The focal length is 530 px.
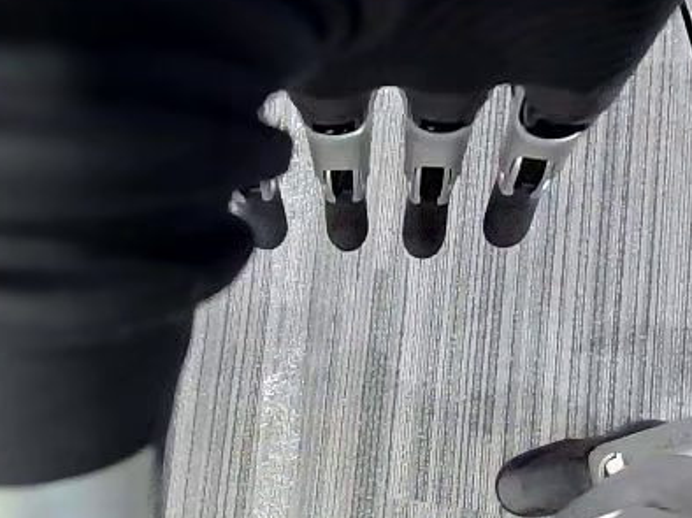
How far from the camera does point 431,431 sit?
1.813ft

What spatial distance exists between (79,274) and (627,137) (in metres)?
0.645

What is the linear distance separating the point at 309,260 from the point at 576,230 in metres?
0.295

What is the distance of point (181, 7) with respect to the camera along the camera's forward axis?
0.176 feet

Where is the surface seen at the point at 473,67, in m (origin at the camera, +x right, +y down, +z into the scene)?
(0.021, -0.031, 0.093)

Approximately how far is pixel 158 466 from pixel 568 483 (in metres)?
0.483

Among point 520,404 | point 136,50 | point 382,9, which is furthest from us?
point 520,404

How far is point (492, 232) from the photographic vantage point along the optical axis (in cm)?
18.7

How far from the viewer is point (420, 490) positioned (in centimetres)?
54.1

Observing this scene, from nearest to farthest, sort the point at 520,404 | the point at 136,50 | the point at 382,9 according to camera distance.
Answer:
1. the point at 136,50
2. the point at 382,9
3. the point at 520,404

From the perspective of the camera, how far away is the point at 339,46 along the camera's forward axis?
74mm

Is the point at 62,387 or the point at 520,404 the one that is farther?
the point at 520,404

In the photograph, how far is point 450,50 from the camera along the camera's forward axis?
88 millimetres

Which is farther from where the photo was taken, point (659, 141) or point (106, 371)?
point (659, 141)

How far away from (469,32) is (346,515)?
569 millimetres

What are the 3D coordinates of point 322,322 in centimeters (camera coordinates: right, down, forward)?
(-2.7, 7.4, 61.2)

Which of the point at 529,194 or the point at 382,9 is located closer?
the point at 382,9

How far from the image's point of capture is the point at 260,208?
5.28 inches

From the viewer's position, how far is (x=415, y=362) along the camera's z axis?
57.5 centimetres

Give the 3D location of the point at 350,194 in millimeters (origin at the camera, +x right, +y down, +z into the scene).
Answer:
(1, -20, 166)

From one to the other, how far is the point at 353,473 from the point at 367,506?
0.039 m

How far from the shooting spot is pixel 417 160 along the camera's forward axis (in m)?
0.156

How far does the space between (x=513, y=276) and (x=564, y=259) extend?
0.181 ft
